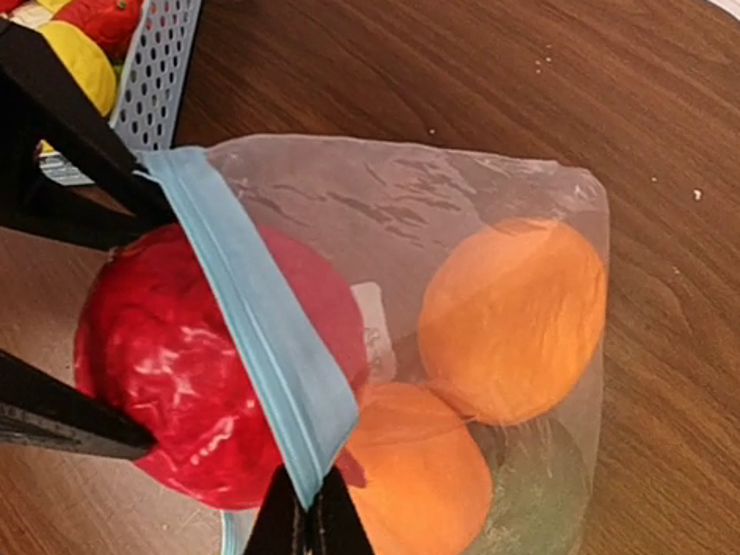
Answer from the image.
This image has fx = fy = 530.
Which of the image's two halves, left or right, should you print if you want the part of the basket near (152, 79) in the print?
1. left
2. right
Answer:
1
If this photo were cropped to just its right half, would most of the basket near (152, 79) survive the crop?
1. no
2. yes
Answer:
1
